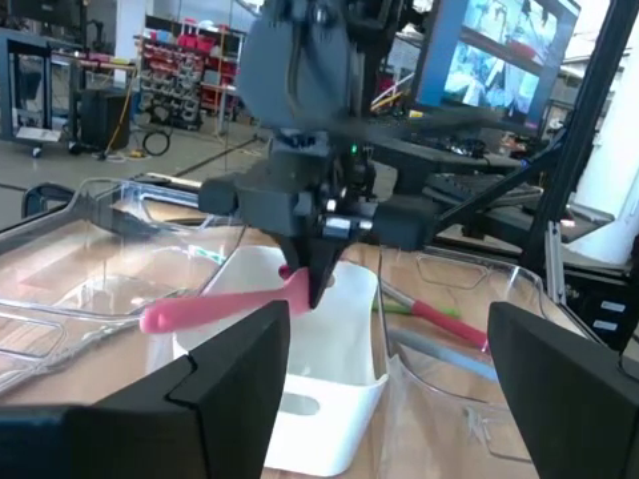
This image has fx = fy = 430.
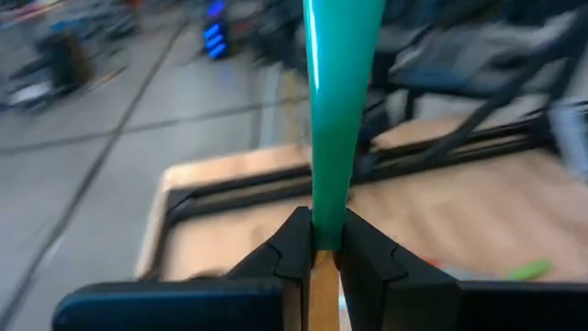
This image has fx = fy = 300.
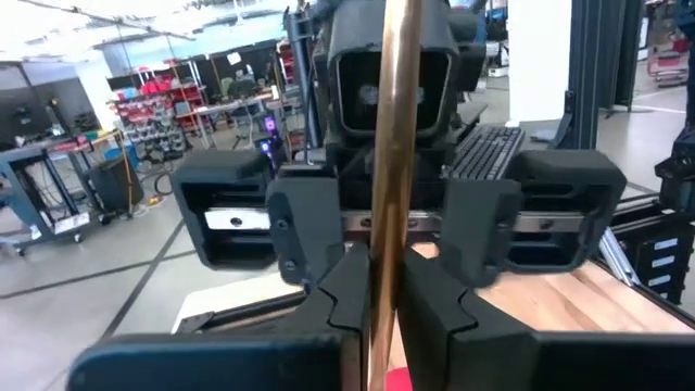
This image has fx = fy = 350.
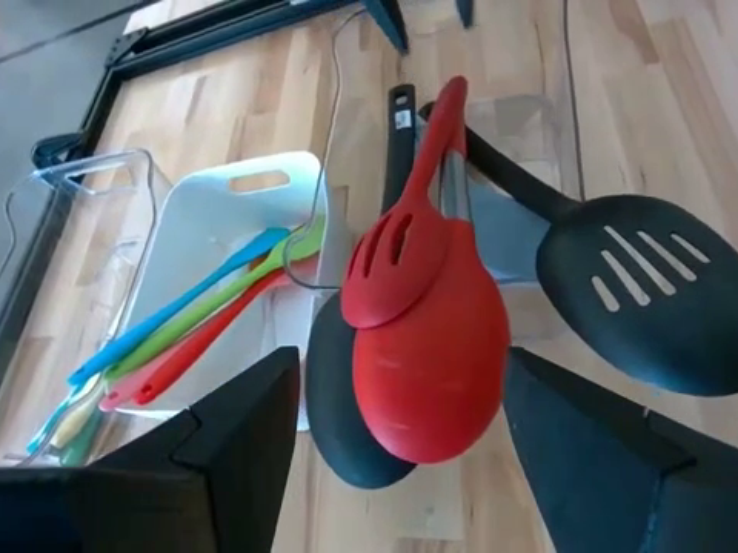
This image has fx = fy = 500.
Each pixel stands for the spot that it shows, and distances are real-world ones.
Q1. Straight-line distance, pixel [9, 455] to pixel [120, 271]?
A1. around 19.0 cm

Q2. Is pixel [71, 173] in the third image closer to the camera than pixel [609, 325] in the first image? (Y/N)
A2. N

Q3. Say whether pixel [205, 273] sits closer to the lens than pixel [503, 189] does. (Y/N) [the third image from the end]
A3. Y

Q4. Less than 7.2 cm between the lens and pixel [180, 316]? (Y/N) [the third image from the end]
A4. Y

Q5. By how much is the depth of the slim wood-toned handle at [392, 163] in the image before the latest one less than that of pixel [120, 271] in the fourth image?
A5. 41.5 cm

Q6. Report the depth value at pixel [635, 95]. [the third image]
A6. around 427.9 cm

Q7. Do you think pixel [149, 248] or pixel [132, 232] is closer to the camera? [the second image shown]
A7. pixel [149, 248]

